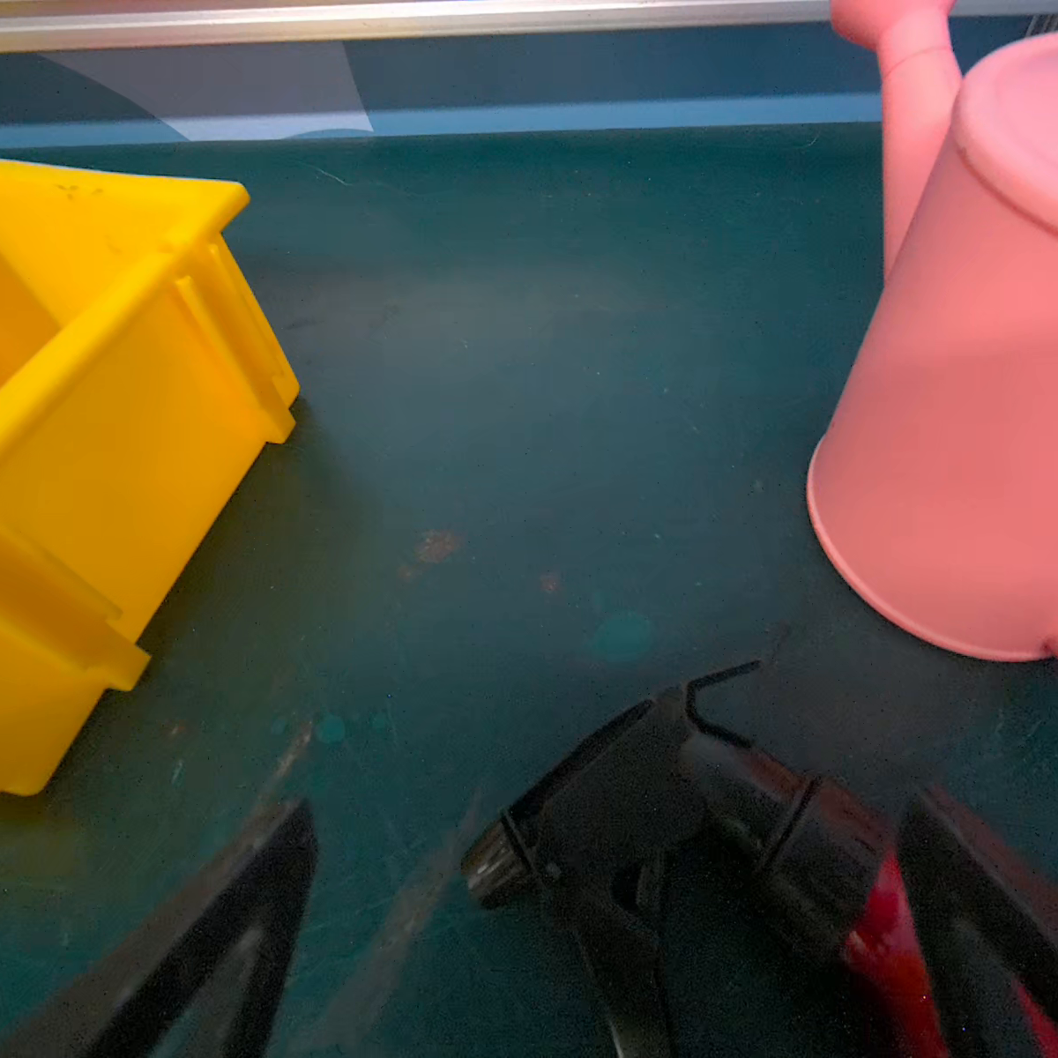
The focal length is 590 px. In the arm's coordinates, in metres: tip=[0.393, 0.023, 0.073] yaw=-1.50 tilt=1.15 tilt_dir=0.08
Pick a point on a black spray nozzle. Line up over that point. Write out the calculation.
Black spray nozzle: at (650, 805)
Spot straight below the gripper: (579, 876)
Gap right in the picture ≈ 0.016 m
Gap up in the picture ≈ 0.012 m
Picture right, in the arm's axes = (cos(yaw), sin(yaw)) = (cos(-1.50), sin(-1.50)) = (0.071, -0.997)
Picture up, in the arm's axes = (-sin(yaw), cos(yaw)) = (0.997, 0.071)
Move = gap right × picture right + gap up × picture up = 0.016 × (0.071, -0.997) + 0.012 × (0.997, 0.071) = (0.013, -0.015) m
New position = tip + move = (0.393, 0.023) + (0.013, -0.015) = (0.406, 0.008) m
Distance to move = √(0.013² + (-0.015)²) = 0.01985 m
Lined up already (within 0.02 m)? 0.01985 < 0.02, so yes
